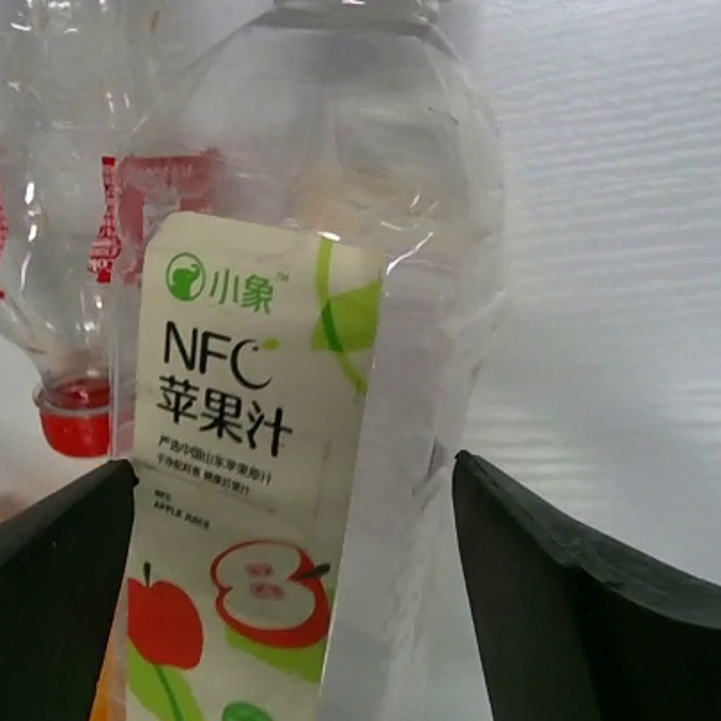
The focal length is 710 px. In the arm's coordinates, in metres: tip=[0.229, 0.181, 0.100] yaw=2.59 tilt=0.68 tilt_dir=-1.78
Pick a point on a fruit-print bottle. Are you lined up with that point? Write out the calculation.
Fruit-print bottle: at (343, 43)
Where the gripper would land if it went straight down: (292, 474)
Gap right in the image ~ -0.003 m
Gap up in the image ~ 0.097 m
Image right, in the arm's axes = (cos(yaw), sin(yaw)) = (cos(2.59), sin(2.59)) = (-0.852, 0.524)
Image up, in the arm's axes = (-sin(yaw), cos(yaw)) = (-0.524, -0.852)
Move = gap right * image right + gap up * image up = -0.003 * (-0.852, 0.524) + 0.097 * (-0.524, -0.852) = (-0.048, -0.084) m
Goal = tip + move = (0.229, 0.181) + (-0.048, -0.084) = (0.181, 0.097) m
Distance to move = sqrt((-0.048)**2 + (-0.084)**2) = 0.097 m
Lined up (within 0.02 m)? 0.097 >= 0.02, so no
